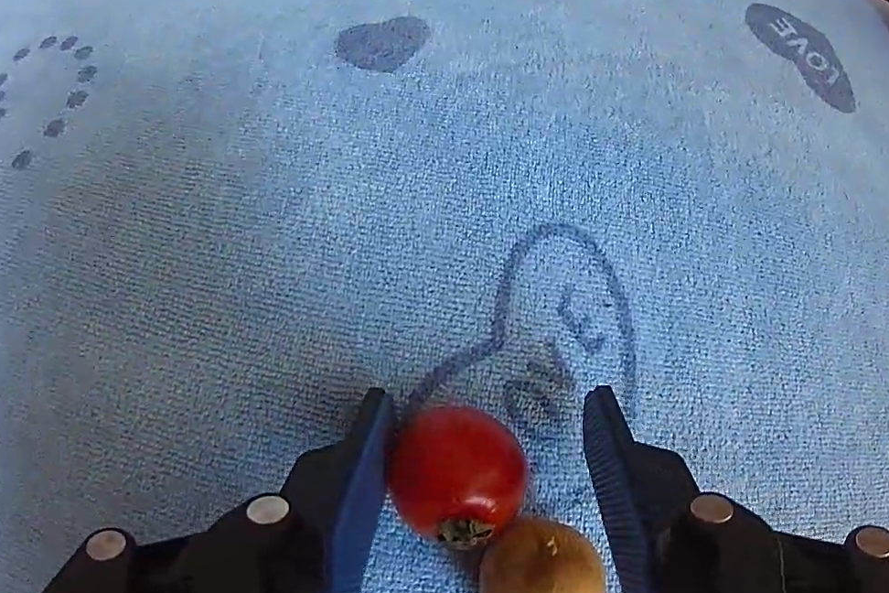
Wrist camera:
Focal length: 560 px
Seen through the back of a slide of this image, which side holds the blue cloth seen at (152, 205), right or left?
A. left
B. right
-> B. right
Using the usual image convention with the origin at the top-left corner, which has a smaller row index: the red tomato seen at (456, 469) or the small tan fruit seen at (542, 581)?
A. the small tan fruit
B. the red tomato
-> B. the red tomato
